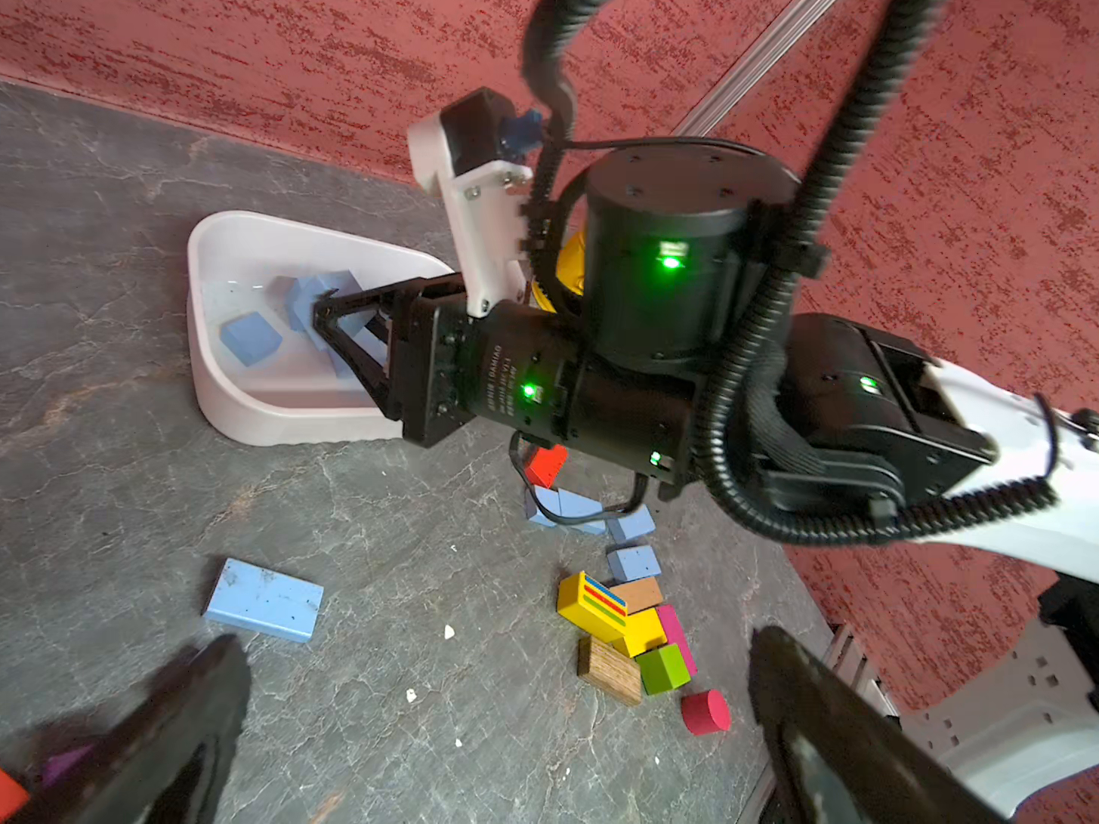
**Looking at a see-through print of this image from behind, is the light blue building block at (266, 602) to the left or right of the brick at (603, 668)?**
Right

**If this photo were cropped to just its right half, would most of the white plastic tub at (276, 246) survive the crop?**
No

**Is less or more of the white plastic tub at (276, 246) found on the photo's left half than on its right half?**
More

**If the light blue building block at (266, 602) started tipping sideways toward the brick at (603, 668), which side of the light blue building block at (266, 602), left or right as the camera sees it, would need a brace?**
Right

